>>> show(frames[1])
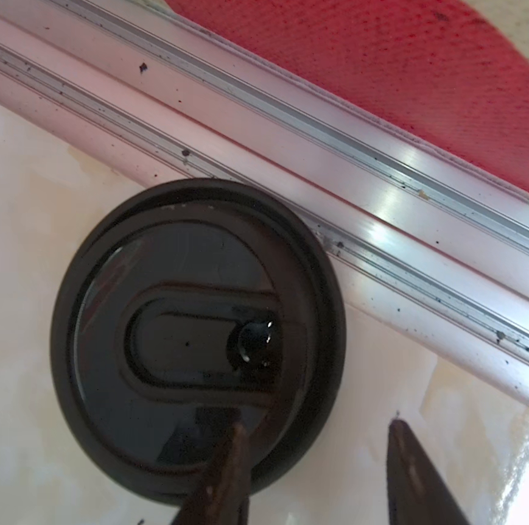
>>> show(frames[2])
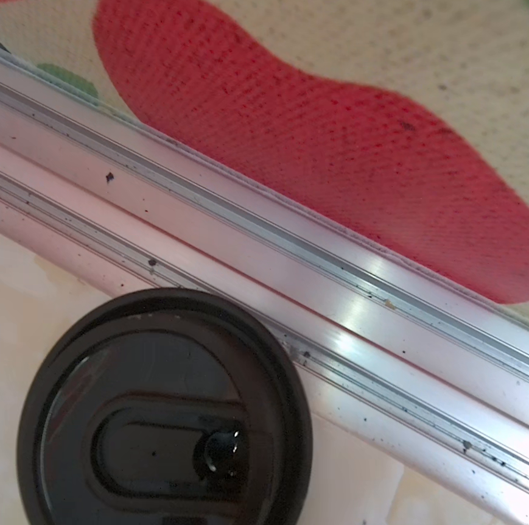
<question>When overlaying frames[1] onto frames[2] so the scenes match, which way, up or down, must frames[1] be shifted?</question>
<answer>down</answer>
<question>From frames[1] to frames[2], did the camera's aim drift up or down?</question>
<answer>up</answer>
